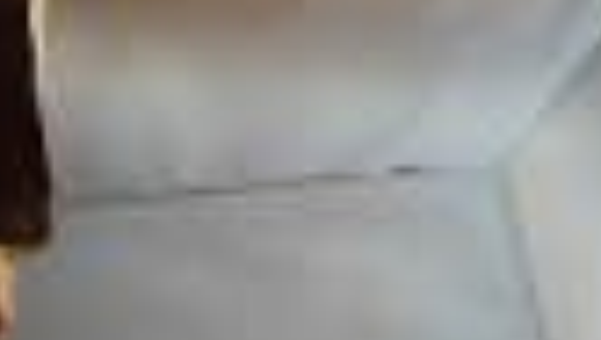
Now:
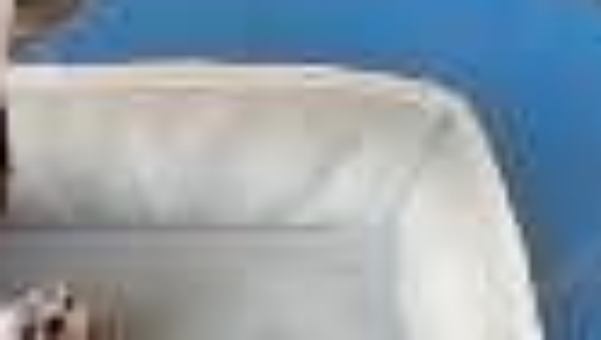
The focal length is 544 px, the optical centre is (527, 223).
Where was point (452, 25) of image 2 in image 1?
out of view
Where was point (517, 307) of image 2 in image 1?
out of view
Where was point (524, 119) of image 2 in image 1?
out of view
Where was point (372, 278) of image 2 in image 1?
[483, 233]
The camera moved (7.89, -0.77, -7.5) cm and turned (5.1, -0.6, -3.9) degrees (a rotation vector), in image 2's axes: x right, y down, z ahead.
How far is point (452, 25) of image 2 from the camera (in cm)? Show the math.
Match in image 1: out of view, so can't triangulate
Depth ≈ 47.6 cm
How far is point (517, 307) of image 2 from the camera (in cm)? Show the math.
Match in image 1: out of view, so can't triangulate
Depth ≈ 20.9 cm
